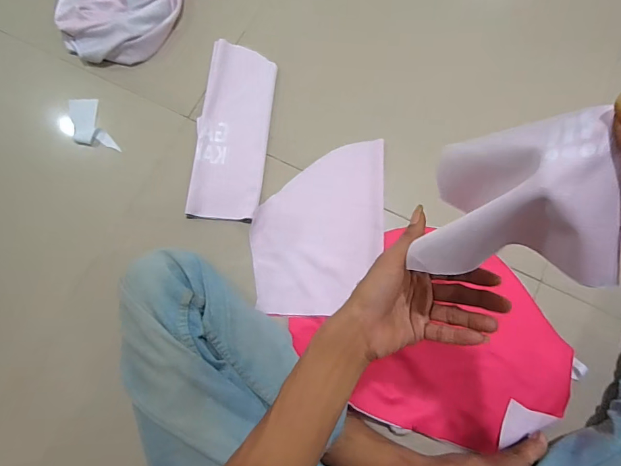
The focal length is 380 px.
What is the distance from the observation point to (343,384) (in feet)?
1.095

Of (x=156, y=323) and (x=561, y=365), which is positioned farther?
(x=561, y=365)

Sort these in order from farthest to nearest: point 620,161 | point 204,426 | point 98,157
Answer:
point 98,157 → point 204,426 → point 620,161

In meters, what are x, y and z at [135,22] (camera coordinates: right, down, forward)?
(-0.287, -0.344, 0.636)

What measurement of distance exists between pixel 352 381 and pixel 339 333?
0.146ft

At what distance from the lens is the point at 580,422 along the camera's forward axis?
1.634 ft

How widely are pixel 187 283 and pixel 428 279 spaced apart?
27.2 cm

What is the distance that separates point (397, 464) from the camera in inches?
17.47

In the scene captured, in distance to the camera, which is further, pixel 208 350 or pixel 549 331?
pixel 549 331

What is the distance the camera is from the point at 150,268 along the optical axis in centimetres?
44.9

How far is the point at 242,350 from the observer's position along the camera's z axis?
454 mm

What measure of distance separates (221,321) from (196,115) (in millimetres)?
359

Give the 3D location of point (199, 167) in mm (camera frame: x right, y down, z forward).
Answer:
(-171, -101, 597)

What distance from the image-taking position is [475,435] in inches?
19.52

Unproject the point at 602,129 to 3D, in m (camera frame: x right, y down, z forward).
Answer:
(0.159, -0.056, 0.206)

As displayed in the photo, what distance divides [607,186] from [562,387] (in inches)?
16.50

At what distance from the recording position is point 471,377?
1.720 feet

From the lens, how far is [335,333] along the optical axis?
0.336 meters

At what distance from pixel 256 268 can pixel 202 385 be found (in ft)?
0.592

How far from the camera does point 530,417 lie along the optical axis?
50.1cm

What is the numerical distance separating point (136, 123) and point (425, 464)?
0.643 metres

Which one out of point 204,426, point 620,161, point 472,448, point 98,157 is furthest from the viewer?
point 98,157

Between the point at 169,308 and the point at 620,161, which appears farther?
the point at 169,308
